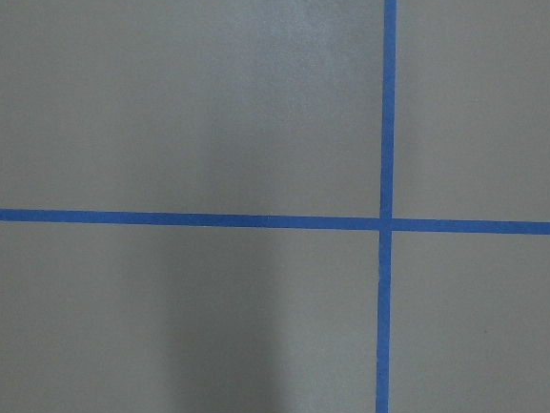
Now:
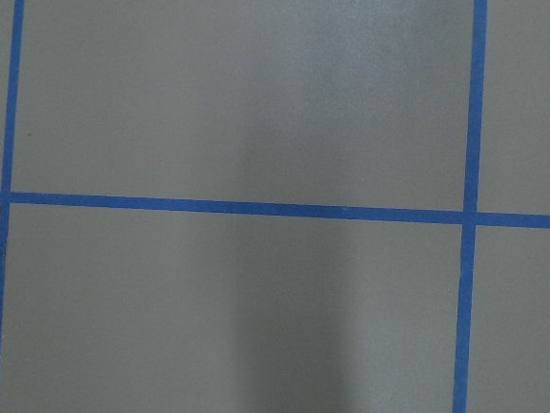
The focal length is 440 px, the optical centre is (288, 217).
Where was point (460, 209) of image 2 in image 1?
[377, 216]
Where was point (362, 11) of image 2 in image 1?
[281, 28]
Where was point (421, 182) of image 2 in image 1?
[340, 191]
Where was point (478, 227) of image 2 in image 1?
[393, 232]
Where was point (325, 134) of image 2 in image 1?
[248, 145]
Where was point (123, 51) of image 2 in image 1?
[41, 62]
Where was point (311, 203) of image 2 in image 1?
[235, 213]
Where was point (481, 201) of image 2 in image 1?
[396, 208]
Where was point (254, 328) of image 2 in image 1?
[181, 339]
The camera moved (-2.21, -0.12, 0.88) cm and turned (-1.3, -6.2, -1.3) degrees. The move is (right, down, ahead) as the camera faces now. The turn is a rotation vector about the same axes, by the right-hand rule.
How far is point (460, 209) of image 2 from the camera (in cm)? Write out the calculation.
Same point in image 1: (377, 216)
Lens distortion: small
Without the rotation = (377, 216) rotated by (1.3, 6.2, 1.3) degrees = (428, 208)
Parallax in x = 428 − 460 = -32 px
Pixels from centre = 428 − 288 = 140 px
Depth = (focal length × move right − pixels from centre × move ahead) / parallax = (440 × (-2.21) − 140 × 0.88) / (-32) = (-972.4 − 123.2) / (-32) = -1095.6 / (-32) = 34.2 cm
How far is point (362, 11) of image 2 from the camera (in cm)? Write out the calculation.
Same point in image 1: (281, 28)
Lens distortion: small
Without the rotation = (281, 28) rotated by (1.3, 6.2, 1.3) degrees = (333, 16)
Parallax in x = 333 − 362 = -29 px
Pixels from centre = 333 − 288 = 45 px
Depth = (focal length × move right − pixels from centre × move ahead) / parallax = (440 × (-2.21) − 45 × 0.88) / (-29) = (-972.4 − 39.6) / (-29) = -1012 / (-29) = 34.9 cm
